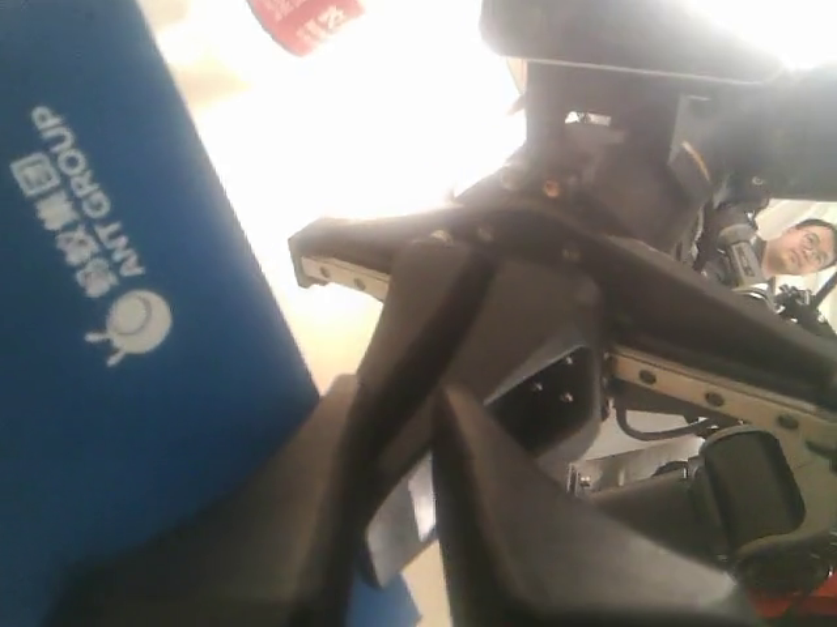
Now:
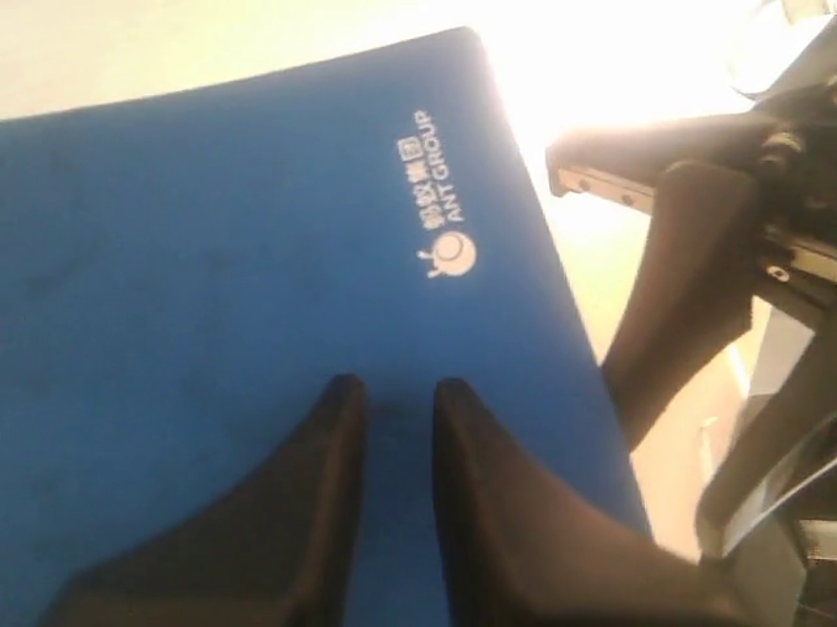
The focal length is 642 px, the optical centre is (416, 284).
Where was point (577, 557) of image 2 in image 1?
on the gripper
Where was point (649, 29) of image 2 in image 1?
[396, 138]
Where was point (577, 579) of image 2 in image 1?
on the gripper
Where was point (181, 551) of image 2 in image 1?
on the gripper
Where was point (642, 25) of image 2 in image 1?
[389, 135]
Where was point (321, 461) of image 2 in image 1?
on the gripper
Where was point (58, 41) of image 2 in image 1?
out of view
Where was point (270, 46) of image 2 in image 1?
out of view
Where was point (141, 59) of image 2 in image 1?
out of view
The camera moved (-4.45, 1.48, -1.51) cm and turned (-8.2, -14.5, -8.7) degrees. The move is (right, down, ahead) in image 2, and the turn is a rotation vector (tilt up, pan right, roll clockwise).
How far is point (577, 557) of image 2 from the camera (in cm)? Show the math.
Same point in image 1: it moves with the camera, so can't triangulate
Depth: about 6.2 cm
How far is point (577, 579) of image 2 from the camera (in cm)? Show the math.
Same point in image 1: it moves with the camera, so can't triangulate
Depth: about 5.6 cm
